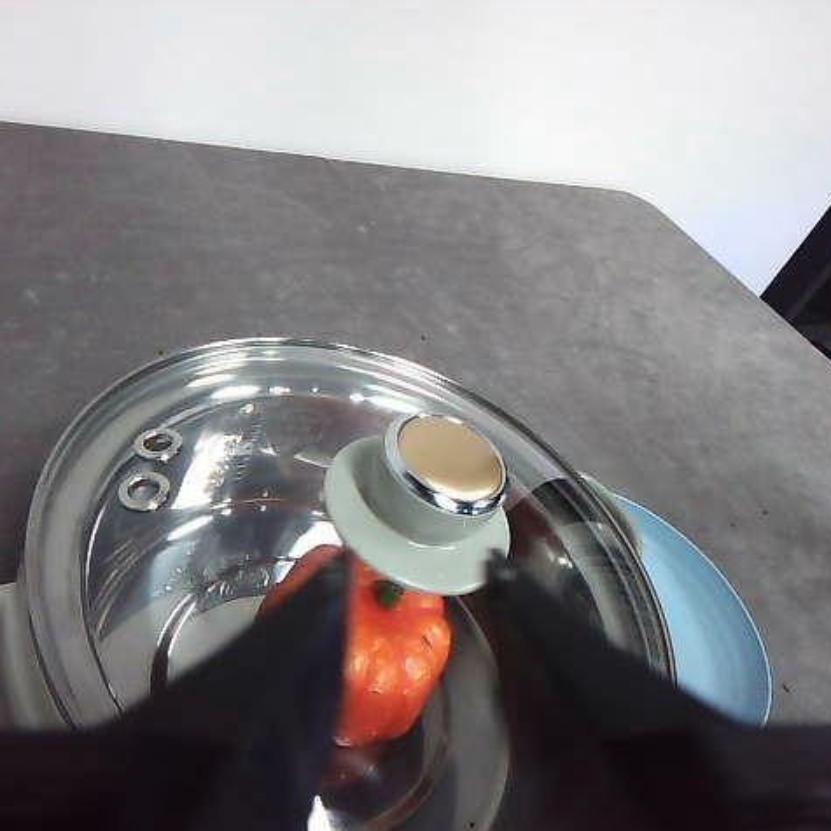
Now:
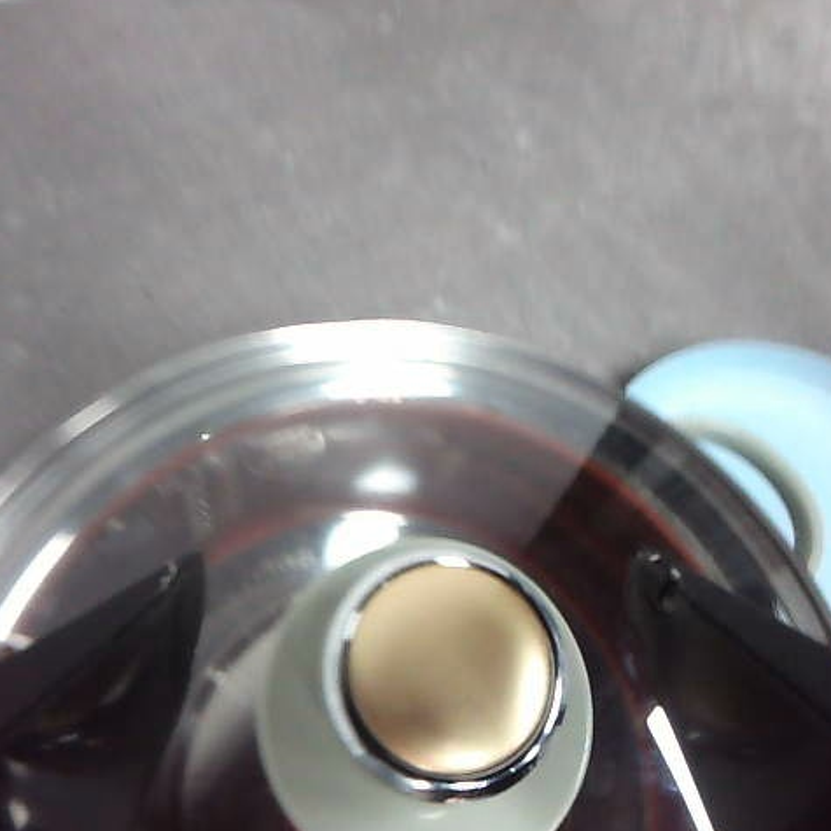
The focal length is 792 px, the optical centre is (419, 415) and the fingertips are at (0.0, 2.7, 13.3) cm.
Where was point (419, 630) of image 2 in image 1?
[435, 439]
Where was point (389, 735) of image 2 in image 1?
[421, 473]
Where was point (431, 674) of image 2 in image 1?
[442, 457]
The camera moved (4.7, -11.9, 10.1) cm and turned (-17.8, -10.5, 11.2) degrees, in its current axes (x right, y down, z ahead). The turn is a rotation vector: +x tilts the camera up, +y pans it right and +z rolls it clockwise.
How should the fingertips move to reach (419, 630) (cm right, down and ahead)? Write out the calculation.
In image 1: (435, 439)
Lens distortion: small
Corrected for the turn = (435, 439) rotated by (17.8, 10.5, -11.2) degrees = (566, 167)
Shift in y = 167 - 630 = -463 px
Pixels from centre = 167 - 415 = -248 px
Depth = (focal length · move down - pixels from centre · move ahead) / shift = (792 · (-11.9) - (-248) · 10.1) / (-463) = (-9424.8 - (-2504.8)) / (-463) = -6920 / (-463) = 14.9 cm
Right of the camera = (x - centre x) · depth / focal length = (419 - 419) · 14.9 / 792 = 0.0 cm
Down from the camera = (y - centre y) · depth / focal length = (630 - 415) · 14.9 / 792 = 4.0 cm
Offset = (right, down, depth) - fingertips = (0.0, 4.0, 14.9) - (0.0, 2.7, 13.3) = (0.0, 1.3, 1.6) cm
Between the fingers? no
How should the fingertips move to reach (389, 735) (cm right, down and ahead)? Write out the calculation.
In image 1: (421, 473)
Lens distortion: small
Corrected for the turn = (421, 473) rotated by (17.8, 10.5, -11.2) degrees = (557, 206)
Shift in y = 206 - 735 = -529 px
Pixels from centre = 206 - 415 = -209 px
Depth = (focal length · move down - pixels from centre · move ahead) / shift = (792 · (-11.9) - (-209) · 10.1) / (-529) = (-9424.8 - (-2110.9)) / (-529) = -7313.9 / (-529) = 13.8 cm
Right of the camera = (x - centre x) · depth / focal length = (389 - 419) · 13.8 / 792 = -0.5 cm
Down from the camera = (y - centre y) · depth / focal length = (735 - 415) · 13.8 / 792 = 5.6 cm
Offset = (right, down, depth) - fingertips = (-0.5, 5.6, 13.8) - (0.0, 2.7, 13.3) = (-0.5, 2.9, 0.5) cm
Between the fingers? no
